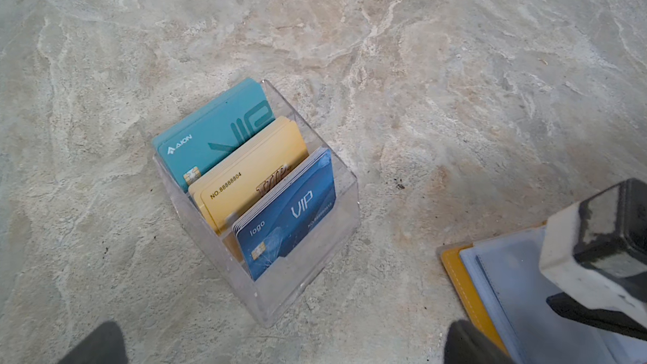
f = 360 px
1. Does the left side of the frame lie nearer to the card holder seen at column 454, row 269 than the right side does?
No
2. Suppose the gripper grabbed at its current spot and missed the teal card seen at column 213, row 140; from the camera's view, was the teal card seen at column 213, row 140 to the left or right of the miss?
Left
